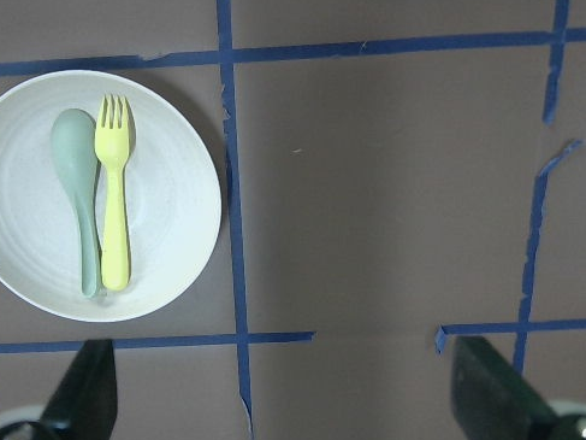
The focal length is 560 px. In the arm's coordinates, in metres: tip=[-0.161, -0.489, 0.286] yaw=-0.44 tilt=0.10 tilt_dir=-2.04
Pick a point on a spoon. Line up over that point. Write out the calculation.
Spoon: at (76, 162)
Spot straight below the gripper: (265, 150)
Gap right in the image ≈ -0.141 m
Gap up in the image ≈ -0.002 m
Image right, in the arm's axes = (cos(yaw), sin(yaw)) = (cos(-0.44), sin(-0.44)) = (0.905, -0.426)
Image up, in the arm's axes = (-sin(yaw), cos(yaw)) = (0.426, 0.905)
Move = gap right × image right + gap up × image up = -0.141 × (0.905, -0.426) + (-0.002) × (0.426, 0.905) = (-0.128, 0.058) m
Target = tip + move = (-0.161, -0.489) + (-0.128, 0.058) = (-0.289, -0.431) m
Distance to move = √((-0.128)² + 0.058²) = 0.141 m
Lined up before the move (within 0.02 m)? 0.141 ≥ 0.02, so no
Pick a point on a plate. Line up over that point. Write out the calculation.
Plate: at (13, 204)
Spot straight below the gripper: (265, 150)
Gap right in the image ≈ -0.200 m
Gap up in the image ≈ -0.039 m
Image right, in the arm's axes = (cos(yaw), sin(yaw)) = (cos(-0.44), sin(-0.44)) = (0.905, -0.426)
Image up, in the arm's axes = (-sin(yaw), cos(yaw)) = (0.426, 0.905)
Move = gap right × image right + gap up × image up = -0.200 × (0.905, -0.426) + (-0.039) × (0.426, 0.905) = (-0.198, 0.050) m
Target = tip + move = (-0.161, -0.489) + (-0.198, 0.050) = (-0.359, -0.439) m
Distance to move = √((-0.198)² + 0.050²) = 0.204 m
Lined up before the move (within 0.02 m)? 0.204 ≥ 0.02, so no
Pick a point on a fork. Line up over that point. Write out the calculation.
Fork: at (113, 124)
Spot straight below the gripper: (265, 150)
Gap right in the image ≈ -0.112 m
Gap up in the image ≈ 0.025 m
Image right, in the arm's axes = (cos(yaw), sin(yaw)) = (cos(-0.44), sin(-0.44)) = (0.905, -0.426)
Image up, in the arm's axes = (-sin(yaw), cos(yaw)) = (0.426, 0.905)
Move = gap right × image right + gap up × image up = -0.112 × (0.905, -0.426) + 0.025 × (0.426, 0.905) = (-0.091, 0.070) m
Target = tip + move = (-0.161, -0.489) + (-0.091, 0.070) = (-0.252, -0.419) m
Distance to move = √((-0.091)² + 0.070²) = 0.115 m
Lined up before the move (within 0.02 m)? 0.115 ≥ 0.02, so no
